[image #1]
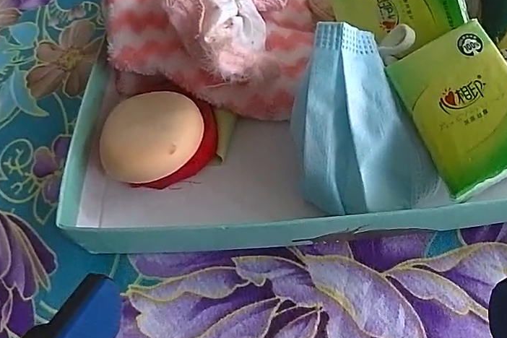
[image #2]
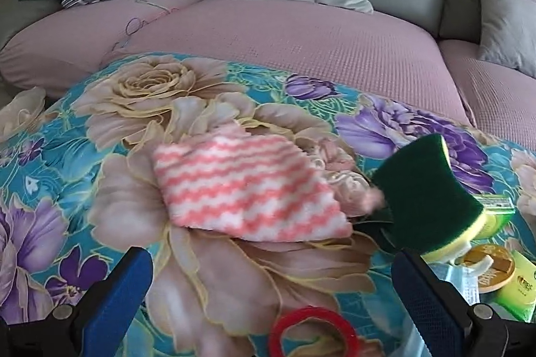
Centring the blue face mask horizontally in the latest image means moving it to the left.
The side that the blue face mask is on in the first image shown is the right.
